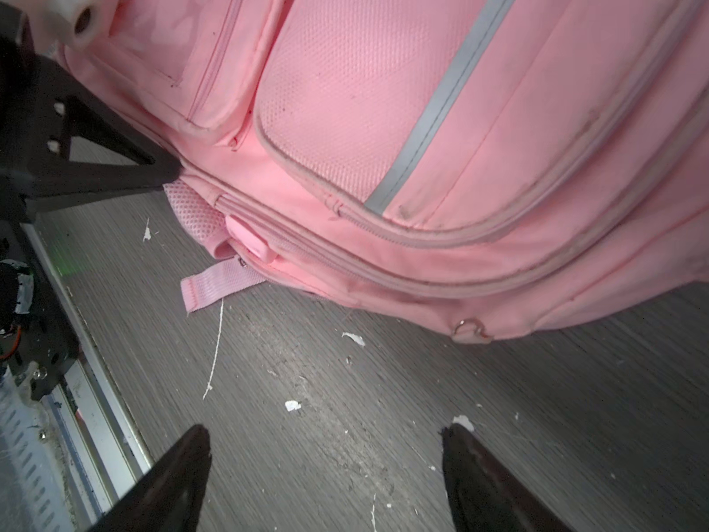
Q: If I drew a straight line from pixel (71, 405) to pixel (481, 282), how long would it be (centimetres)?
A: ~34.8 centimetres
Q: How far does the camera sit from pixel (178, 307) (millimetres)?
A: ~235 millimetres
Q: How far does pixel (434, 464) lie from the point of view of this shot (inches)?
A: ~6.7 inches
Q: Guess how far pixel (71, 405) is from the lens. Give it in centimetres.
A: ~24.9 centimetres
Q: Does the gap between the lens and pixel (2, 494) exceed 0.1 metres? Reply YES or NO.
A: YES
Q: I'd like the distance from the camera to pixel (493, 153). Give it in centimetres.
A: ~11.7 centimetres
